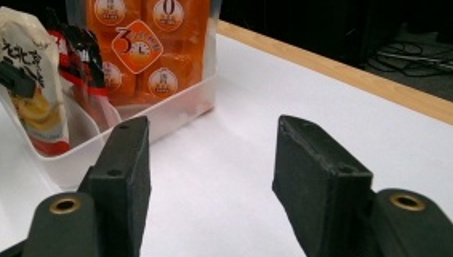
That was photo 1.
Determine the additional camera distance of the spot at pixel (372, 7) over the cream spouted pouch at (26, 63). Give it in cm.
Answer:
Just about 129.4 cm.
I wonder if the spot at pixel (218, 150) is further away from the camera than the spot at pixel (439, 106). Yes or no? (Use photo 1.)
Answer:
No
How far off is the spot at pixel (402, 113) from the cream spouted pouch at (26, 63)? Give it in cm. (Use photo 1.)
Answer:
Just about 40.2 cm.
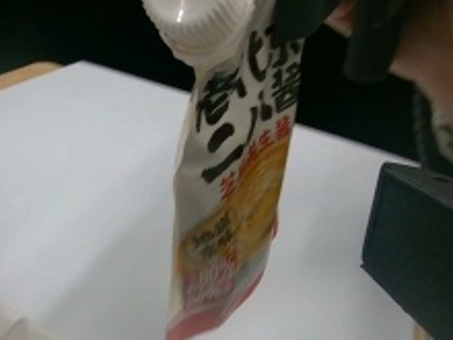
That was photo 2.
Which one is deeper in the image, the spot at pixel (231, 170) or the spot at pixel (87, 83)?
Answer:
That would be the spot at pixel (87, 83).
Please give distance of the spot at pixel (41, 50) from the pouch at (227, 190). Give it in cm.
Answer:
137.3 cm or so.
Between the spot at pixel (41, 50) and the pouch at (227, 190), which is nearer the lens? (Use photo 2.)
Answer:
the pouch at (227, 190)
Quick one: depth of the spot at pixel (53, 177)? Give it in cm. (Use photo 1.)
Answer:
32.3 cm.
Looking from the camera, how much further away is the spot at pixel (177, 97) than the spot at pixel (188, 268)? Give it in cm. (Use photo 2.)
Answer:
Looks like 49.6 cm.
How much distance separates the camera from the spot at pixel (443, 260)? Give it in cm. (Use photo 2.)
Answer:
Looks like 8.6 cm.
